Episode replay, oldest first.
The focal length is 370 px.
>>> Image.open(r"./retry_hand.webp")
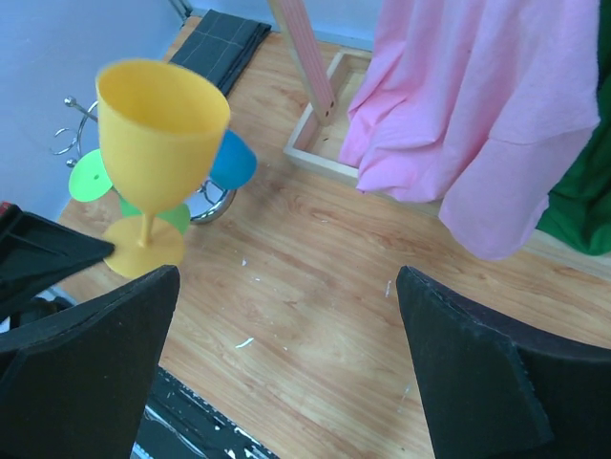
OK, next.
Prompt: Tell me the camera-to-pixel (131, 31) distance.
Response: about 882 millimetres

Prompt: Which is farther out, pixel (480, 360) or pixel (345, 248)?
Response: pixel (345, 248)

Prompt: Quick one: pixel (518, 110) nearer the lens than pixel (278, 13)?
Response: yes

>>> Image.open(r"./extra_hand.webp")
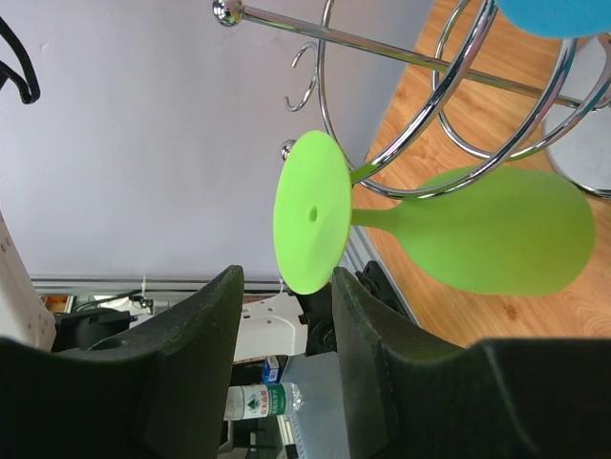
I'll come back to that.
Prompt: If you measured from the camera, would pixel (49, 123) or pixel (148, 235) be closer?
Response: pixel (49, 123)

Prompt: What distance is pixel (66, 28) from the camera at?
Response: about 464 millimetres

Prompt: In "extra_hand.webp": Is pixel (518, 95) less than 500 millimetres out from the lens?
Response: yes

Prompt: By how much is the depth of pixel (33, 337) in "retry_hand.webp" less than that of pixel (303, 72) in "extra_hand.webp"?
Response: 497 millimetres

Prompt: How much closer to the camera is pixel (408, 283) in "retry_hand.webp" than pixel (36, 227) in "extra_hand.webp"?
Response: 491 millimetres

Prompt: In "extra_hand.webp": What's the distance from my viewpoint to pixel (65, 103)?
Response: about 520 millimetres

